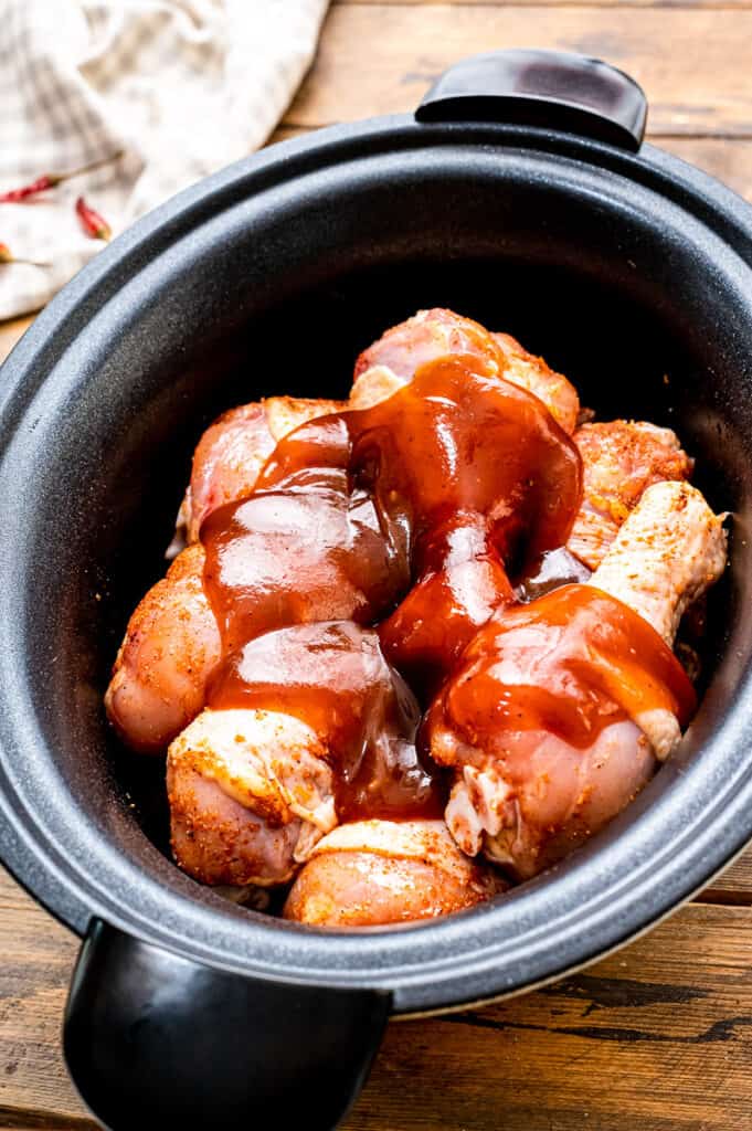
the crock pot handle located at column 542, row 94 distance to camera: 0.713 m
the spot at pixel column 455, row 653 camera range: 0.644 m
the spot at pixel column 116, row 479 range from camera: 0.706 m
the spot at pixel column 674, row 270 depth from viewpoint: 0.693 m
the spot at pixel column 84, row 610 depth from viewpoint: 0.679 m
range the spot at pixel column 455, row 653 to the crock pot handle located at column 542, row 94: 0.232 m
